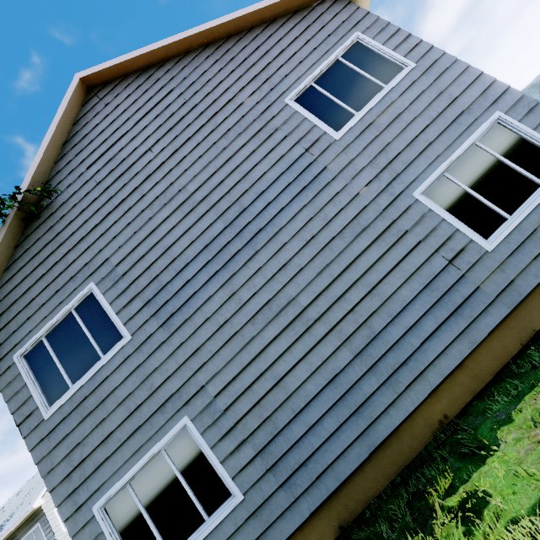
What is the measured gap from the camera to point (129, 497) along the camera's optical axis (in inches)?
163

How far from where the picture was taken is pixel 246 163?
5.05m

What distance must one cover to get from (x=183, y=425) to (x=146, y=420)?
25.3 inches

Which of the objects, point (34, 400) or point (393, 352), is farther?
point (34, 400)

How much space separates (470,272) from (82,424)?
6.58 m

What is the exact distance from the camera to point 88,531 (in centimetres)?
408

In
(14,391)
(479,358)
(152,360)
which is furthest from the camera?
(14,391)

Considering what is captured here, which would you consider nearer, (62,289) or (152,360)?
(152,360)

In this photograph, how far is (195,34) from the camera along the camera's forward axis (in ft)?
18.6

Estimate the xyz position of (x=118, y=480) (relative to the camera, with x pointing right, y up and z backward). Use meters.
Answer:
(-2.34, -3.25, -4.17)

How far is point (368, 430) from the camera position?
12.3ft

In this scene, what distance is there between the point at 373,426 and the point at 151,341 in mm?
3678

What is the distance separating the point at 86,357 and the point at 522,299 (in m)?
6.97

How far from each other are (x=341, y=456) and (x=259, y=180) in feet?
14.9

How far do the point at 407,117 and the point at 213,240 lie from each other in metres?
4.00

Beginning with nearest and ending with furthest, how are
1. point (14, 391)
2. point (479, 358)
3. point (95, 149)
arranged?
point (479, 358) < point (14, 391) < point (95, 149)

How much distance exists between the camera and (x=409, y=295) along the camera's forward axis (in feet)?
13.2

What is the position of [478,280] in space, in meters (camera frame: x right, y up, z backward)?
(3.02, -0.15, -3.91)

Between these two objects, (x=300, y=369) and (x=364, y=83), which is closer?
(x=300, y=369)

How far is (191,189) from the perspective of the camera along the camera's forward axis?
513 cm

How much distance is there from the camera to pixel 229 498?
3.88 metres

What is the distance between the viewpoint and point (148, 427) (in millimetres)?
4273

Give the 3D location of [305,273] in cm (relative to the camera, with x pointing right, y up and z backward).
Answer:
(57, -6, -438)
